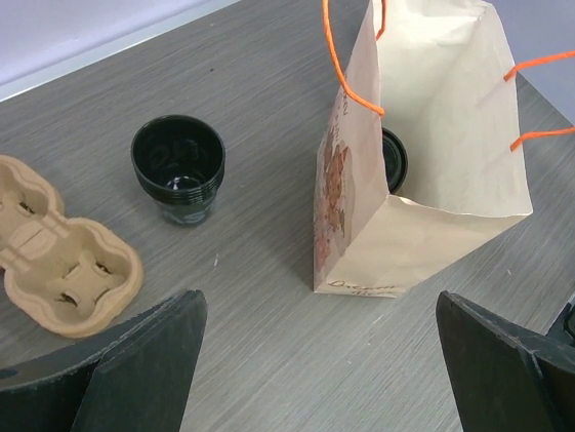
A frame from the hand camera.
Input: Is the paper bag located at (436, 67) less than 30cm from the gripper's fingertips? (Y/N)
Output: N.
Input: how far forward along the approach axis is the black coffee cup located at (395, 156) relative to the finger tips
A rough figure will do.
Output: Approx. 29cm.
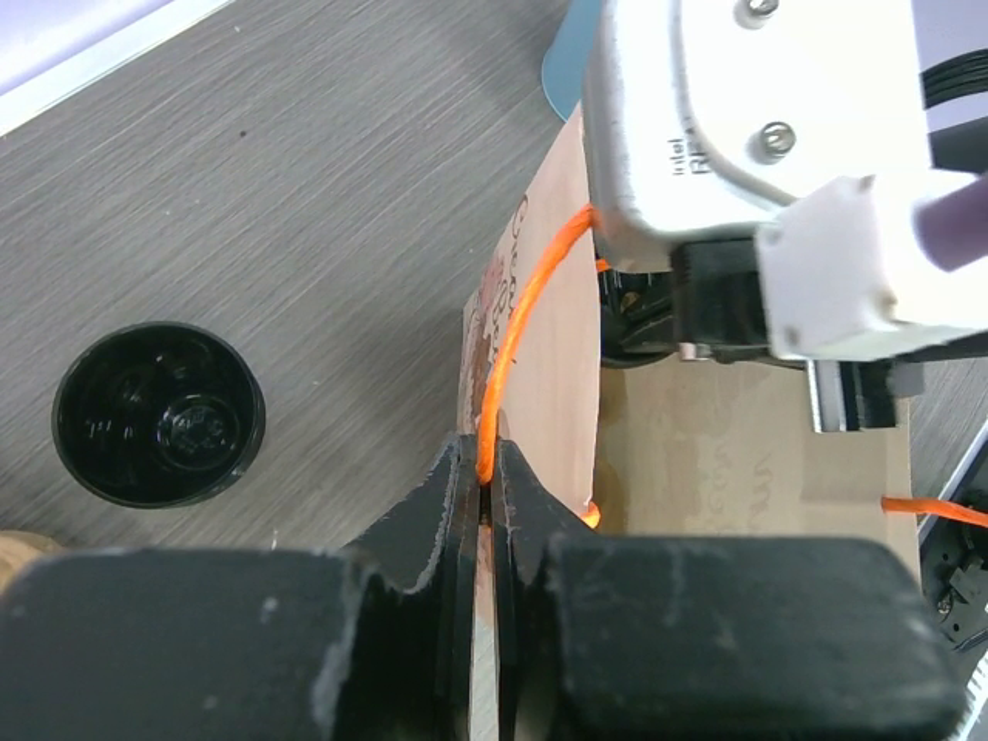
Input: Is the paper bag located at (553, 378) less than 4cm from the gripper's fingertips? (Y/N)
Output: N.
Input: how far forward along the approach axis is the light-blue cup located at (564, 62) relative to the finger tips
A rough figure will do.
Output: Approx. 42cm.
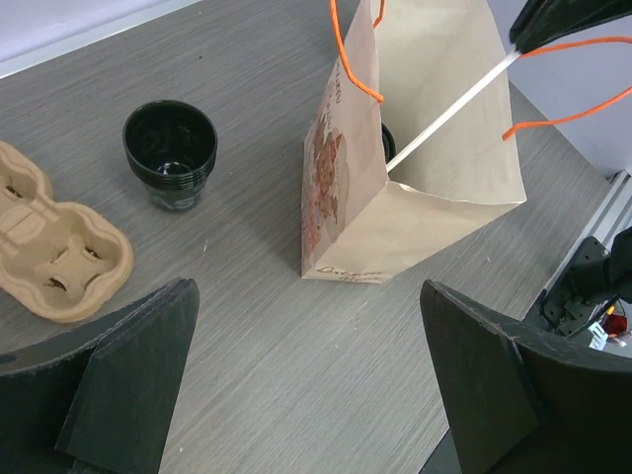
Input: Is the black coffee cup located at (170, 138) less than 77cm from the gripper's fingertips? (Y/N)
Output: Y.
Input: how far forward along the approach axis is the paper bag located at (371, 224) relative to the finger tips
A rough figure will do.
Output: Approx. 14cm.
